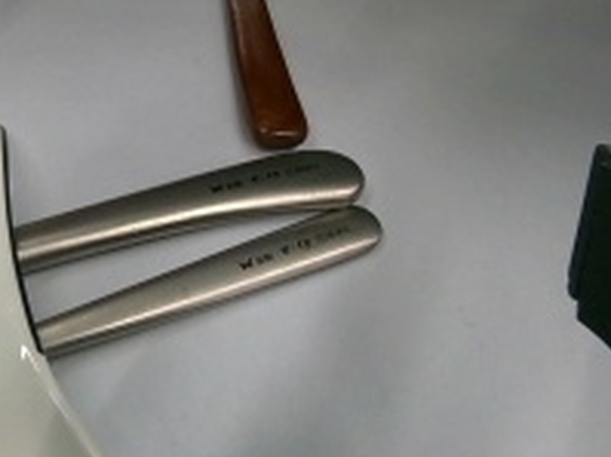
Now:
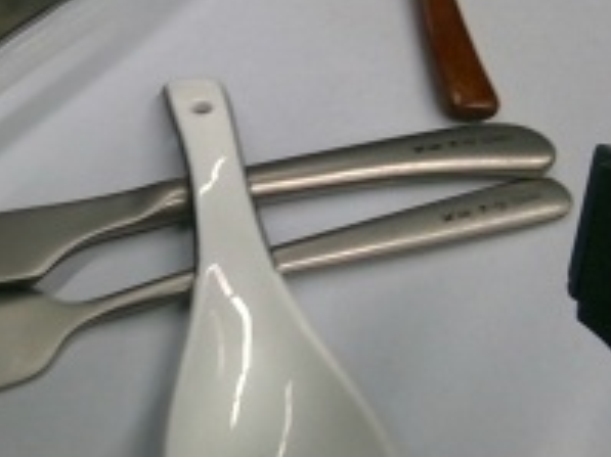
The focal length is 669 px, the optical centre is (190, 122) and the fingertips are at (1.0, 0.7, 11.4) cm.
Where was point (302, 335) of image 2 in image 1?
[64, 426]
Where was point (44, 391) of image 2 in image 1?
out of view
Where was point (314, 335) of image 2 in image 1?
[79, 425]
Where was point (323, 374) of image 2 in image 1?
out of view
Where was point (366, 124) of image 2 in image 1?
[166, 162]
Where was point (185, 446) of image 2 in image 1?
out of view
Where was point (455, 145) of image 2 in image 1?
[258, 180]
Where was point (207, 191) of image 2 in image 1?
out of view
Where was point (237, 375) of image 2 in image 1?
out of view
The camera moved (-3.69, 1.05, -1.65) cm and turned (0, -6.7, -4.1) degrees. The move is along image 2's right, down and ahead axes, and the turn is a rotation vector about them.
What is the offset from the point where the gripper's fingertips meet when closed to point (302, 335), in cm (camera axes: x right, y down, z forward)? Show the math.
In image 1: (64, 426)
Lens distortion: small
Without the rotation = (64, 426) rotated by (0, 6.7, 4.1) degrees = (123, 414)
Disparity in x = 123 - 302 = -179 px
Pixels from centre = 123 - 190 = -67 px
Depth = (focal length × move right - pixels from centre × move ahead) / disparity = (669 × (-3.69) - (-67) × (-1.65)) / (-179) = (-2468.61 - 110.55) / (-179) = -2579.16 / (-179) = 14.4 cm
Right of the camera = (x - centre x) × depth / focal length = (302 - 190) × 14.4 / 669 = 2.4 cm
Down from the camera = (y - centre y) × depth / focal length = (335 - 122) × 14.4 / 669 = 4.6 cm
From the fingertips = (right, down, depth) - fingertips = (2.4, 4.6, 14.4) - (1.0, 0.7, 11.4) = (1.4, 3.9, 3.0) cm
Between the fingers? no
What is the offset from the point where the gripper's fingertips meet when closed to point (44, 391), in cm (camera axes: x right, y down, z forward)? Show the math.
In image 1: out of view, so can't triangulate
Depth ≈ 14.3 cm
Right of the camera = (x - centre x) × depth / focal length = (44 - 190) × 14.3 / 669 = -3.1 cm
Down from the camera = (y - centre y) × depth / focal length = (391 - 122) × 14.3 / 669 = 5.7 cm
From the fingertips = (right, down, depth) - fingertips = (-3.1, 5.7, 14.3) - (1.0, 0.7, 11.4) = (-4.1, 5.0, 2.9) cm
Between the fingers? no
